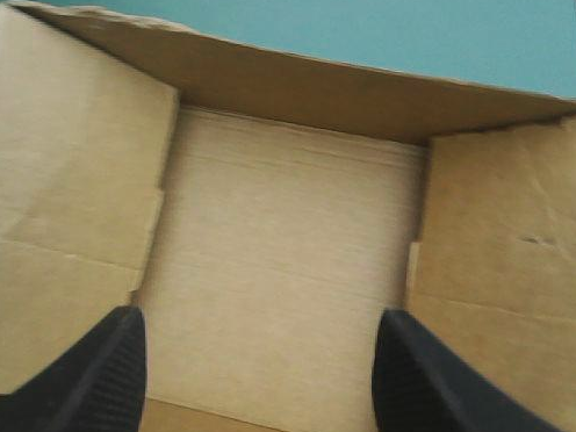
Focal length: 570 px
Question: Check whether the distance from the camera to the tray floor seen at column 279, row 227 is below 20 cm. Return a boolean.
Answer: False

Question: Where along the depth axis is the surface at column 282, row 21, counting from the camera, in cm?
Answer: 36.9 cm, roughly.

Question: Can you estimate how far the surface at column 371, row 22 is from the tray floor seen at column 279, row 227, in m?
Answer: approx 0.144 m

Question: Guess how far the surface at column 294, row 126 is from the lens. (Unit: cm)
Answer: It's 35.9 cm away.

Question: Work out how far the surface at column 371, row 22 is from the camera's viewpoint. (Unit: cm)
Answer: Roughly 36.9 cm.

